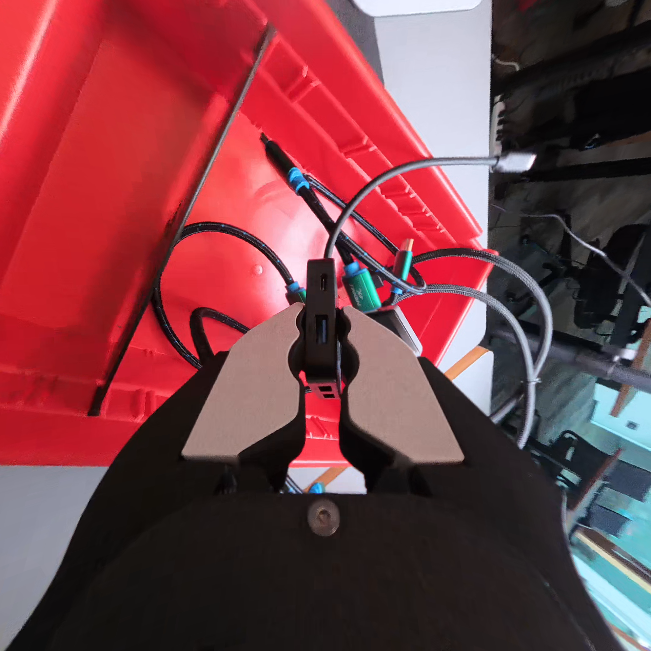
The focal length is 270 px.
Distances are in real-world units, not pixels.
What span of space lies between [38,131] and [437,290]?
0.839 ft

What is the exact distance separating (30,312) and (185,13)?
18.6 centimetres

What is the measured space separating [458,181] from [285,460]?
1.186 ft

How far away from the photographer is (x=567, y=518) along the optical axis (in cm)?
206.1

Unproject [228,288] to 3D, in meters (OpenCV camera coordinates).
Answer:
(-0.080, -0.030, 0.224)

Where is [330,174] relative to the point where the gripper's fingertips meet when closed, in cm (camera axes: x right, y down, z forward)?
(0.5, -11.0, 6.9)

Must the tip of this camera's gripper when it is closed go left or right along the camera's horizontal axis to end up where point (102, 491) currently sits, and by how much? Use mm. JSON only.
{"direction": "left", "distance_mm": 45}

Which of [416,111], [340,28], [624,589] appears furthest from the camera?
[624,589]

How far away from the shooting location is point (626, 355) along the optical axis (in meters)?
0.368

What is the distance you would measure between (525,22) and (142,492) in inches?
77.64

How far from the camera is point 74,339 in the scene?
0.176 metres

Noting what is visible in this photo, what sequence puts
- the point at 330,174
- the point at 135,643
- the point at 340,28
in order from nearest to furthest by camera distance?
1. the point at 135,643
2. the point at 340,28
3. the point at 330,174

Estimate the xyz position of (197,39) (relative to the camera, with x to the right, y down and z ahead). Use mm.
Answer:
(-67, -150, 144)

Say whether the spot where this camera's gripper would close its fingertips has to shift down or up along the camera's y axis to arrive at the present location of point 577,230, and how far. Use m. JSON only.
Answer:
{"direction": "up", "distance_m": 0.729}

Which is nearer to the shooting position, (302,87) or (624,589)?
(302,87)

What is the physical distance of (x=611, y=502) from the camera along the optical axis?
3112mm

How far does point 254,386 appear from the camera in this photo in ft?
0.266

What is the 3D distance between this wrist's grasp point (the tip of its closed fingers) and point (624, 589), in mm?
5885

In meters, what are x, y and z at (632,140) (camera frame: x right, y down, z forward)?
(1.767, -1.065, 1.572)

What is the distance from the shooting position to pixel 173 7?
132 mm

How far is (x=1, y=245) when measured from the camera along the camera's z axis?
14.4 centimetres

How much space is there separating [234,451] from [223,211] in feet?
0.617

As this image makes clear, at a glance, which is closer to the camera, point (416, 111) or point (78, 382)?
point (78, 382)

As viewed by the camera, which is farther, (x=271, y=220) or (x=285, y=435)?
(x=271, y=220)

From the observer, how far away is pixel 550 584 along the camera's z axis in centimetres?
4.5

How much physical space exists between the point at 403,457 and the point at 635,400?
6025 millimetres

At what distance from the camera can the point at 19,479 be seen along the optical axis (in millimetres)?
195
